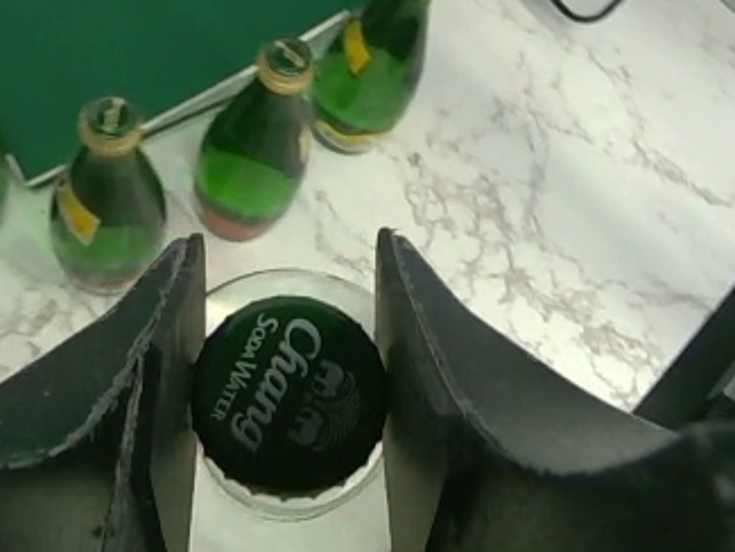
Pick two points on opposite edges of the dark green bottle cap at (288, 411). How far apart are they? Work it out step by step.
True size ≈ 2.5 cm
Opposite edges: (288, 297), (288, 496)
Size in the image = 496 - 297 = 199 px
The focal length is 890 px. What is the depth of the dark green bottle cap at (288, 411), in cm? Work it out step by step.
Depth = focal length * true size / size in the image = 890 * 2.5 / 199 = 11.2 cm
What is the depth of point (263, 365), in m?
0.116
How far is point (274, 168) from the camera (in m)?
0.510
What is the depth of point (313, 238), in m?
0.612
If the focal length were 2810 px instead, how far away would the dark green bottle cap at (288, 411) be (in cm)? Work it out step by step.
Depth = focal length * true size / size in the image = 2810 * 2.5 / 199 = 35.3 cm
